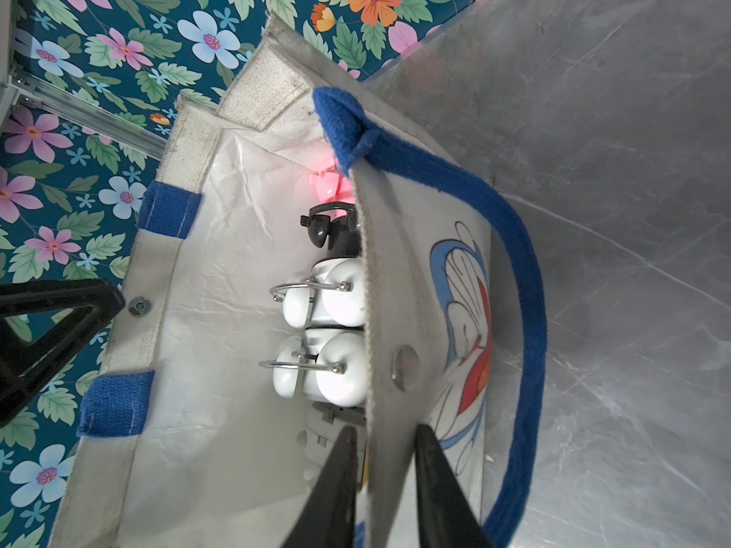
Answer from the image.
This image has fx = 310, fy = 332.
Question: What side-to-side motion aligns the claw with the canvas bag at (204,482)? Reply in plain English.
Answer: The side offset from the fingertips to the canvas bag at (204,482) works out to 13 cm left.

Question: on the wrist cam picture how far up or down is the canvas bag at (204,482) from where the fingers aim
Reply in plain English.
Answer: In the tool frame, the up-or-down offset from the tool line to the canvas bag at (204,482) is 15 cm down.

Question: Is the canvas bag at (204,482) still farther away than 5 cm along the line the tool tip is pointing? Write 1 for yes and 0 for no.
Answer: 1

